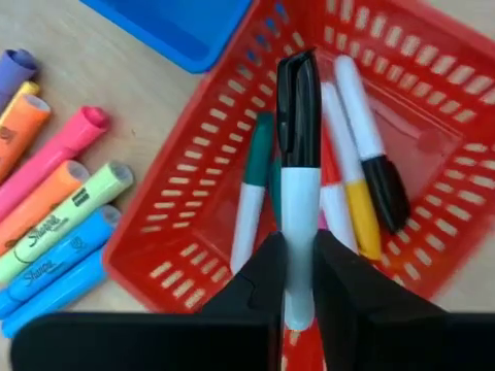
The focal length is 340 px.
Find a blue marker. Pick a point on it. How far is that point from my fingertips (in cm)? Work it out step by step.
Where the fingertips would meet: pixel (293, 244), depth ~ 10.9 cm
Blue marker: pixel (85, 240), depth ~ 19.6 cm
Ahead = object depth - fingertip depth = 19.6 - 10.9 = 8.7 cm
Right of the fingertips ~ -11.4 cm
Down from the fingertips ~ 1.3 cm
Total distance = sqrt(ahead**2 + right**2 + down**2) = sqrt(8.7**2 + (-11.4)**2 + 1.3**2) = 14.4 cm
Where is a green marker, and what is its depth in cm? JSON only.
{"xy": [111, 179], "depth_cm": 18.9}
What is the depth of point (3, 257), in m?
0.213
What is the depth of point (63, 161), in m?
0.203
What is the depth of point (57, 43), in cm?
21.2
